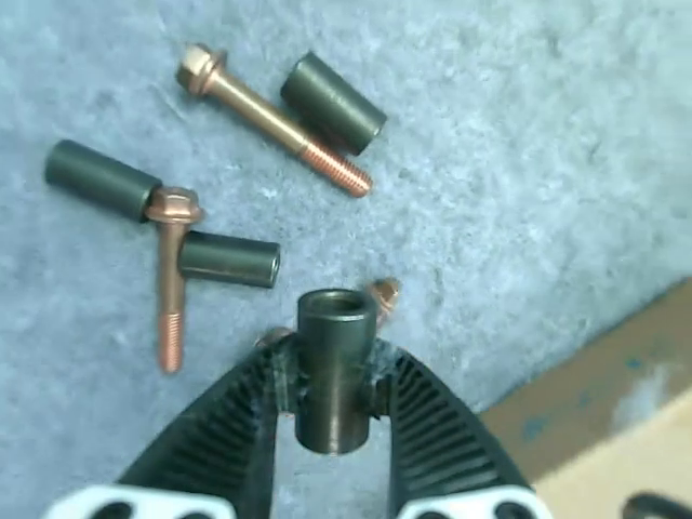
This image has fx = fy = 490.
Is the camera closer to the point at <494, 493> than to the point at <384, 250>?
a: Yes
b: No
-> a: Yes
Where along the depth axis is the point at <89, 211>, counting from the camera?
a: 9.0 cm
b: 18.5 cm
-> b: 18.5 cm
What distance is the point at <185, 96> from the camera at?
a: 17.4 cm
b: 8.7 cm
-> a: 17.4 cm
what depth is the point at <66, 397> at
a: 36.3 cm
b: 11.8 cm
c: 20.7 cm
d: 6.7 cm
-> c: 20.7 cm
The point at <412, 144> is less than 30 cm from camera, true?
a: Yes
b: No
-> a: Yes
